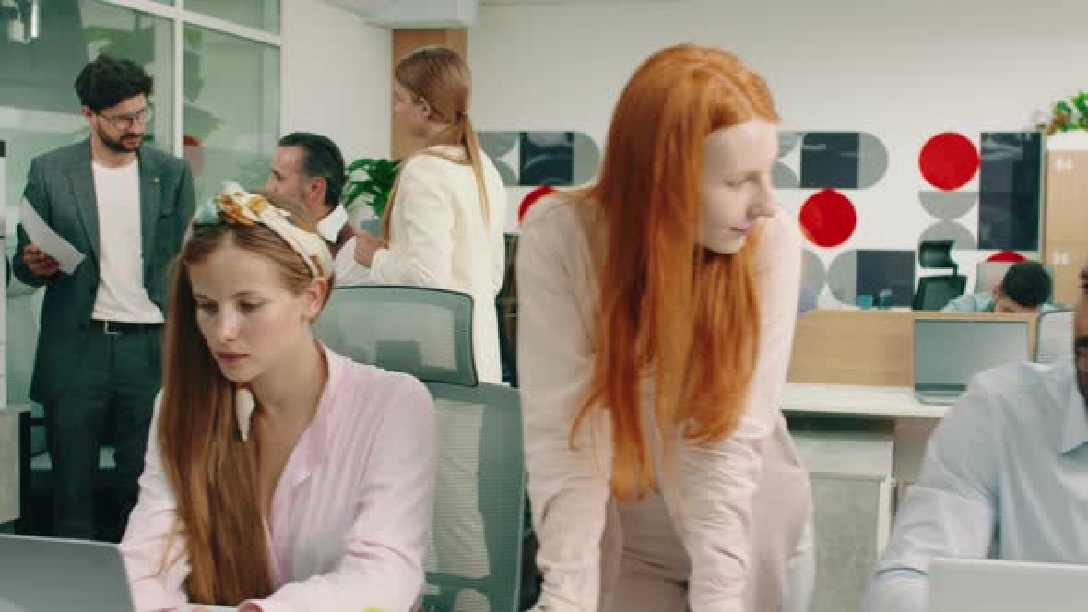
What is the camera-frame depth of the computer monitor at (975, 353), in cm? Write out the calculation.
Edges: (912, 356), (1029, 356)
True size across the line of sight ≈ 35.8 cm
Size in pixels = 1029 − 912 = 117 px
Focal length ≈ 1290 px
Distance from the camera = focal length × true size ÷ size in pixels = 1290 × 35.8 ÷ 117 = 394.7 cm
